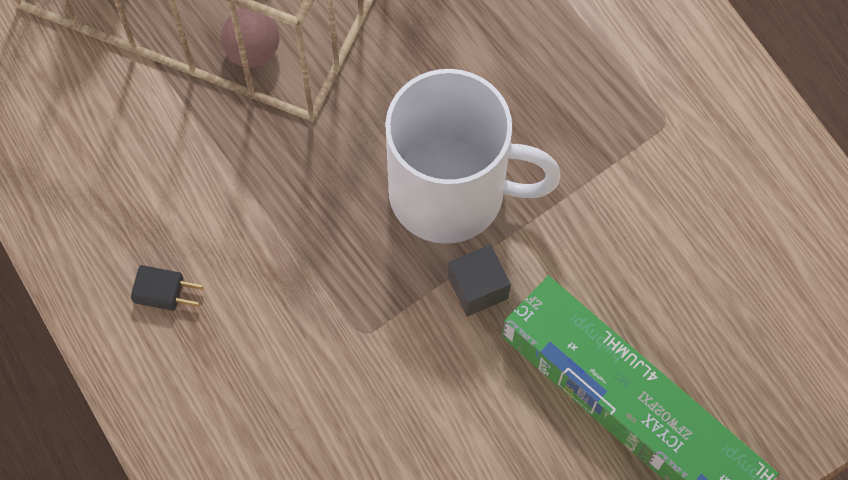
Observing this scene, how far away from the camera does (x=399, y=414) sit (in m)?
1.050

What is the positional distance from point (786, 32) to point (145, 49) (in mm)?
1227

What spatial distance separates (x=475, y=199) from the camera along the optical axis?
102.8cm

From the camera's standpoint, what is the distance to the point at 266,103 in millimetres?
1127

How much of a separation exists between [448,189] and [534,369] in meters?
0.149

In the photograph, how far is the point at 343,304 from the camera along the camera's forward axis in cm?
107.7

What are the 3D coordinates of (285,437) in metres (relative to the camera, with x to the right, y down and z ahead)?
(-0.094, 0.133, 1.044)

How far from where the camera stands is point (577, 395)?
1.038 metres

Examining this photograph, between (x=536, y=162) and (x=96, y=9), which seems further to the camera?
(x=96, y=9)

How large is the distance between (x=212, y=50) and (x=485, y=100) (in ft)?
0.760

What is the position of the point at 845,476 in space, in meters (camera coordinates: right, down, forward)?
(0.522, 0.293, 1.914)

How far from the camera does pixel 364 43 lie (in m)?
1.150

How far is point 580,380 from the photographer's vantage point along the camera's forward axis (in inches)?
40.17

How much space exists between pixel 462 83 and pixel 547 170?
0.081 metres

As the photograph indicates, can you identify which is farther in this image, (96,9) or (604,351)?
(96,9)

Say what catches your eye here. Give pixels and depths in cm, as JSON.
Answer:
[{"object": "ball", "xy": [253, 38], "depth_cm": 110.6}, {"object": "cube", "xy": [479, 280], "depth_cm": 105.0}]

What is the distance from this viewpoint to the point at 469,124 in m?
1.087
